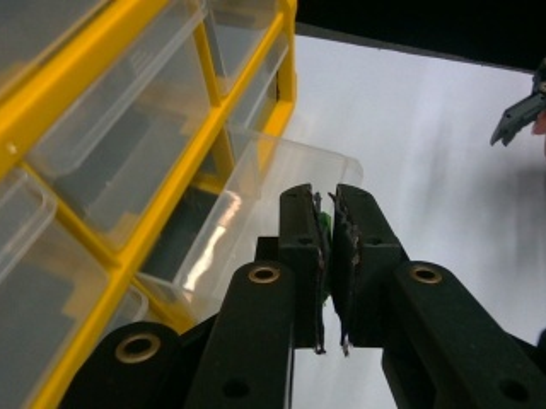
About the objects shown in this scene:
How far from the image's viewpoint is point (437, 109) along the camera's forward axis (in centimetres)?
40.3

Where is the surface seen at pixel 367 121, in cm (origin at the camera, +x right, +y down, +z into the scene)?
(10.3, -9.0, 39.9)

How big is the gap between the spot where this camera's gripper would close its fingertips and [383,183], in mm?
259

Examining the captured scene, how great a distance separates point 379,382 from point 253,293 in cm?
23.6

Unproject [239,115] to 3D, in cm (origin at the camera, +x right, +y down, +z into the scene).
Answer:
(-2.4, -6.5, 27.0)

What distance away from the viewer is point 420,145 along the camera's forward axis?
1.235 feet

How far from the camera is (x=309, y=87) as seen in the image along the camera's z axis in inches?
17.05

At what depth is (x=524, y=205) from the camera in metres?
0.33

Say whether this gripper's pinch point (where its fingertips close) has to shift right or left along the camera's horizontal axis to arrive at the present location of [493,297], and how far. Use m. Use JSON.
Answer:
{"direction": "right", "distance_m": 0.163}

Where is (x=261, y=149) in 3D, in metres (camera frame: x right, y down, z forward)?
(-0.007, -0.039, 0.263)

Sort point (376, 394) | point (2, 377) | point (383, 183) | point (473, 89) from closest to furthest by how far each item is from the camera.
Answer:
point (2, 377)
point (376, 394)
point (383, 183)
point (473, 89)

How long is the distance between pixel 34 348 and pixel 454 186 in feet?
1.12

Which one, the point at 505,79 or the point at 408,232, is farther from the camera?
the point at 505,79

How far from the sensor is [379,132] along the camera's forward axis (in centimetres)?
39.0

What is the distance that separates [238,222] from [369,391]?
0.508 feet

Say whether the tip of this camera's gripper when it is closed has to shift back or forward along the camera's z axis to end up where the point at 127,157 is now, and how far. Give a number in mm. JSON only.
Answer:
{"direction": "forward", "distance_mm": 64}

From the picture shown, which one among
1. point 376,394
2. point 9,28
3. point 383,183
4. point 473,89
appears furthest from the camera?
point 473,89

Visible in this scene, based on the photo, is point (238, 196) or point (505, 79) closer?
point (238, 196)

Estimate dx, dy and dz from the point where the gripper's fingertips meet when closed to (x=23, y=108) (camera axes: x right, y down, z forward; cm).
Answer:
(-9.0, -3.7, 0.2)

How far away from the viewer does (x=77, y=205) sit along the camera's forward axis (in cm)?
15.4

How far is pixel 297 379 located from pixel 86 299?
16.1cm

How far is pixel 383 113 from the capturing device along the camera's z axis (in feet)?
1.33

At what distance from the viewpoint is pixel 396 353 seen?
2.87 inches

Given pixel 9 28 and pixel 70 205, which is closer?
pixel 9 28

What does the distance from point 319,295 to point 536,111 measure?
257 mm

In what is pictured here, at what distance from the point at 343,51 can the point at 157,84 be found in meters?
0.35

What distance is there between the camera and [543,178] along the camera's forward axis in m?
0.35
